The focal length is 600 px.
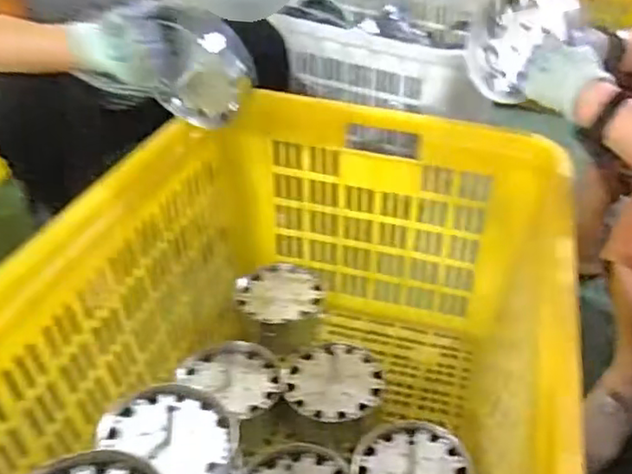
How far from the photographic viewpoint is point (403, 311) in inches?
45.69

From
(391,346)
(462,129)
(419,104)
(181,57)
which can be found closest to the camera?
(181,57)

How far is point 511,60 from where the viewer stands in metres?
0.959

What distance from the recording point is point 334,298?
46.54 inches

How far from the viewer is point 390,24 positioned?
4.915ft

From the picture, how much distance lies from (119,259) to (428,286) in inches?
22.29

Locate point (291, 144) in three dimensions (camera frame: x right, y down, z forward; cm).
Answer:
(-3.7, -15.8, 106.3)

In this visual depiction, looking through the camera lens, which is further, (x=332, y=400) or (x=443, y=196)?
(x=443, y=196)

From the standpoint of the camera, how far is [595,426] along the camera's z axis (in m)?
0.875

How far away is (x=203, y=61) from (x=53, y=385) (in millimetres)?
450

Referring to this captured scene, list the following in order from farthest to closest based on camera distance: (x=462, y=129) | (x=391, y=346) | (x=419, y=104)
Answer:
(x=419, y=104)
(x=391, y=346)
(x=462, y=129)

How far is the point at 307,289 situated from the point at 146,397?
1.244 ft

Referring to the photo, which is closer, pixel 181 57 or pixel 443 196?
pixel 181 57

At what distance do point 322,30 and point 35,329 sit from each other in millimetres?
948

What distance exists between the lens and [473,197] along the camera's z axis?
3.294 feet

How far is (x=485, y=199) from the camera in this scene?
3.273ft

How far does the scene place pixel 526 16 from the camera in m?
0.931

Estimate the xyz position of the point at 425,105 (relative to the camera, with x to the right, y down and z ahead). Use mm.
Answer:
(247, -290, 1335)

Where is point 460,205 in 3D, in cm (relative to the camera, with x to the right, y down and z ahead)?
(25.3, -5.4, 102.5)

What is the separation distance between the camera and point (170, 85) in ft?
2.880

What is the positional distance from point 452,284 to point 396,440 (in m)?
0.359

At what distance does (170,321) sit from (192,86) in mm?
353

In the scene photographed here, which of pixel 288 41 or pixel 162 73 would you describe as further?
pixel 288 41
